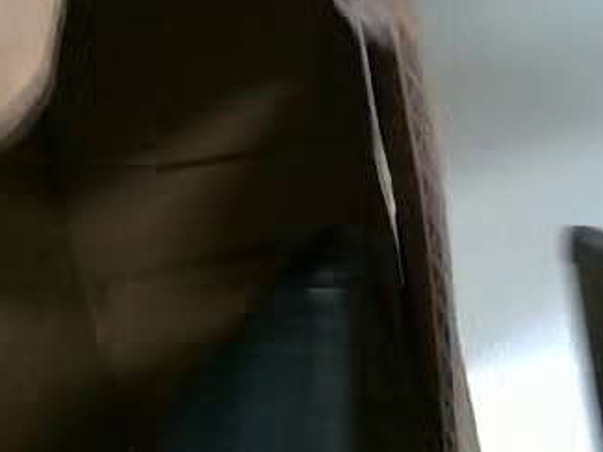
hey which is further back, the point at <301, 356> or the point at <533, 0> the point at <533, 0>
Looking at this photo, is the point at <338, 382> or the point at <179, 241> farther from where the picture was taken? the point at <179, 241>
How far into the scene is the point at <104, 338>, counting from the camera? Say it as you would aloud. fifteen centimetres
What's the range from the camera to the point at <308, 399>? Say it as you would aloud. seven centimetres
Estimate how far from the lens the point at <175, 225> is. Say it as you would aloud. fourteen centimetres
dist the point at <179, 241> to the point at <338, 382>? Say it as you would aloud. seven centimetres
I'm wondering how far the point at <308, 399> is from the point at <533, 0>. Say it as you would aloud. twelve centimetres
